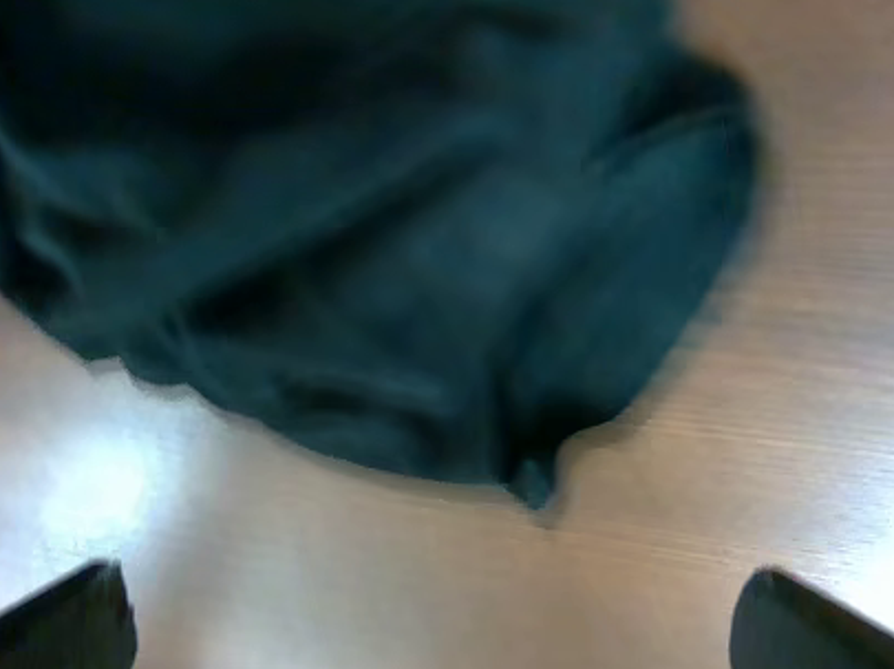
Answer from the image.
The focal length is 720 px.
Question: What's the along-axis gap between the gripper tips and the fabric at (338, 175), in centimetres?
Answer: approx. 17.4 cm

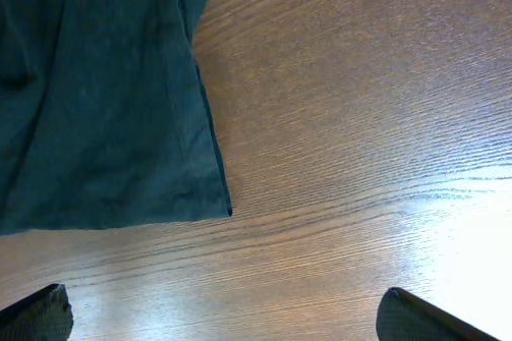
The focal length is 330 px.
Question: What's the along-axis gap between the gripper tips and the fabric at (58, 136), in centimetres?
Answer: approx. 21.0 cm

